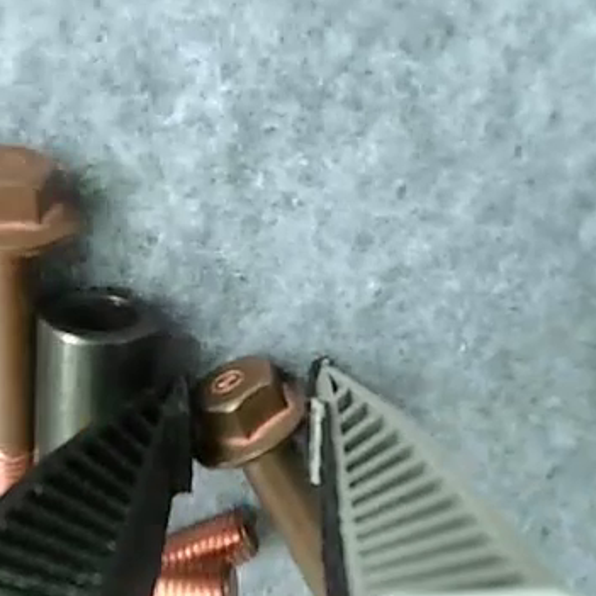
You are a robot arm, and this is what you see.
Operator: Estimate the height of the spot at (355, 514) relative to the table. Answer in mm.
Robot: 34 mm.
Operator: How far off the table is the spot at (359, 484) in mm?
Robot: 28 mm.
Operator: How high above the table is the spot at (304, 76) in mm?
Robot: 0 mm.
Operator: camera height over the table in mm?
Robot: 106 mm.
